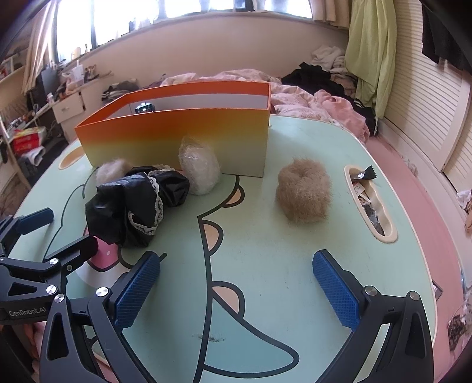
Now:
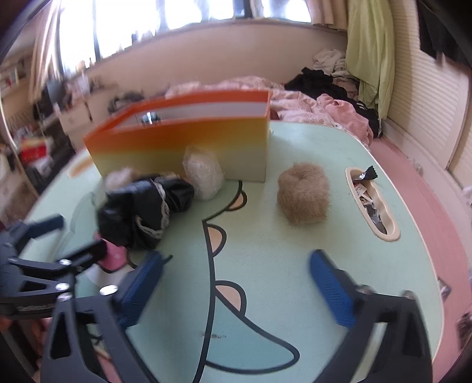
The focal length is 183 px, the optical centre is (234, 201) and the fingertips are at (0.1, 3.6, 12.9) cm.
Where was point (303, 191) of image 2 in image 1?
[305, 189]
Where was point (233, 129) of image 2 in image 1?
[231, 120]
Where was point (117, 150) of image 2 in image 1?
[109, 141]
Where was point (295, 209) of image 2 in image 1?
[295, 208]
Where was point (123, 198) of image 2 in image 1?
[114, 192]
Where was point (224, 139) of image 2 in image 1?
[222, 131]
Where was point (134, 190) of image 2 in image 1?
[126, 183]
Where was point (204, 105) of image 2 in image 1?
[202, 95]
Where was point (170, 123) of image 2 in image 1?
[166, 113]
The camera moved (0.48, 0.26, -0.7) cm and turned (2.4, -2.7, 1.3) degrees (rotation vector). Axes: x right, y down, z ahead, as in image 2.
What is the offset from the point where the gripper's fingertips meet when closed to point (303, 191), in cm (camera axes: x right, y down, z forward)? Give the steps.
In image 1: (305, 189)
Lens distortion: small
Without the rotation = (305, 189) rotated by (-2.4, 2.7, -1.3) degrees = (315, 195)
Disparity in x = 315 - 303 = 12 px
Pixels from centre = 315 - 234 = 81 px
Depth = (focal length × move right - pixels from centre × move ahead) / disparity = (183 × 0.48 - 81 × (-0.7)) / 12 = (87.84 - (-56.7)) / 12 = 144.54 / 12 = 12.0 cm
Right of the camera ≈ 4.8 cm
Down from the camera ≈ -0.7 cm
From the fingertips = (right, down, depth) - fingertips = (4.8, -0.7, 12.0) - (0.1, 3.6, 12.9) = (4.7, -4.3, -0.9) cm
Between the fingers? no
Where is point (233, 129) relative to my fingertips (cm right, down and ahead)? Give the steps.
In image 1: (231, 120)
Lens distortion: small
Without the rotation = (231, 120) rotated by (-2.4, 2.7, -1.3) degrees = (238, 129)
Disparity in x = 238 - 233 = 5 px, too small to triangulate
Depth by eye ≈ 14.4 cm
Right of the camera ≈ -0.1 cm
Down from the camera ≈ -6.1 cm
From the fingertips = (right, down, depth) - fingertips = (-0.1, -6.1, 14.4) - (0.1, 3.6, 12.9) = (-0.2, -9.7, 1.5) cm
Between the fingers? no
